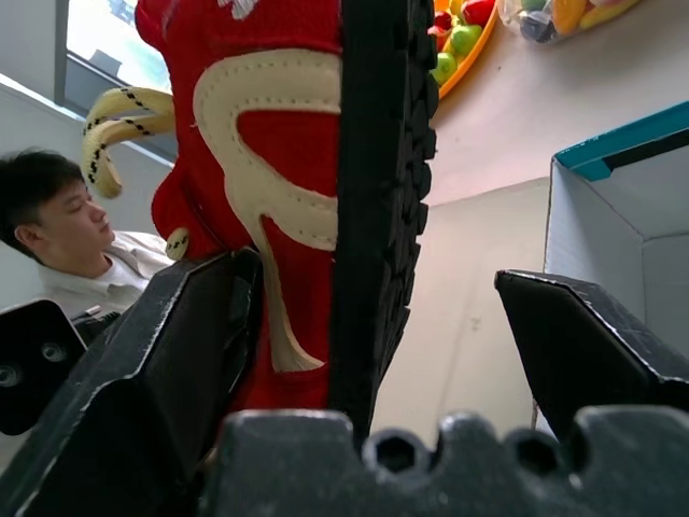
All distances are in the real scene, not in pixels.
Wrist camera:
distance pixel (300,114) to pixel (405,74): 20 millimetres
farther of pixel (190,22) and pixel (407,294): pixel (407,294)
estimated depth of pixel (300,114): 75 millimetres
